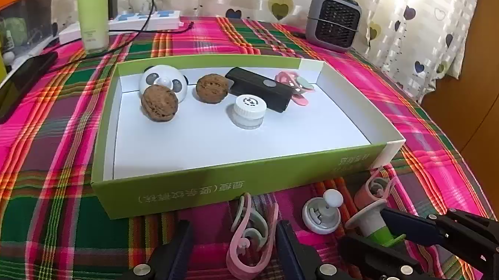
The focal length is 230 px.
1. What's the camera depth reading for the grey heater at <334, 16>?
0.358 metres
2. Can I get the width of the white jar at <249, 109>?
0.026 metres
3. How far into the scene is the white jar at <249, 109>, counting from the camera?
0.177 metres
